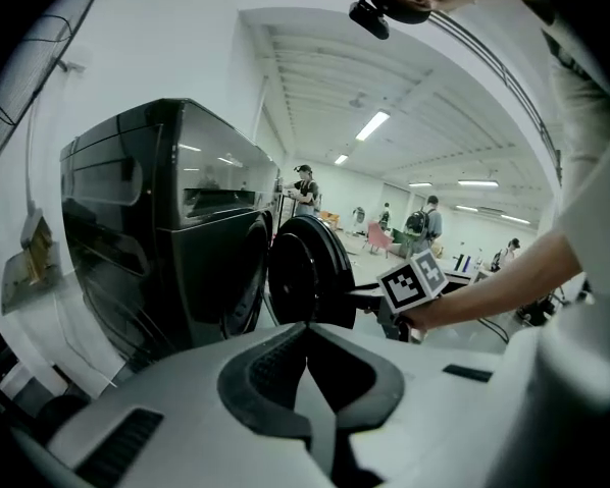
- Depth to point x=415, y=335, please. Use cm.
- Approximately 21.9 cm
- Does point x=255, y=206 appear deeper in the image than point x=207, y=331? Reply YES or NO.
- YES
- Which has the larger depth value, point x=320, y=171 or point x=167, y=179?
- Point x=320, y=171
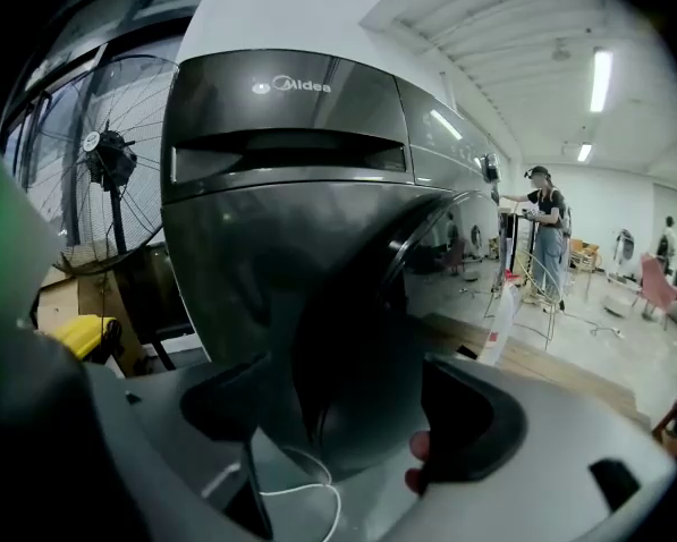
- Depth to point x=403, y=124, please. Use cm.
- Approximately 13.2 cm
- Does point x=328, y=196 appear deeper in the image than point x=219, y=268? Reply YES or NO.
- YES
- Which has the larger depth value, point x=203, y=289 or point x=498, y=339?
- Point x=498, y=339
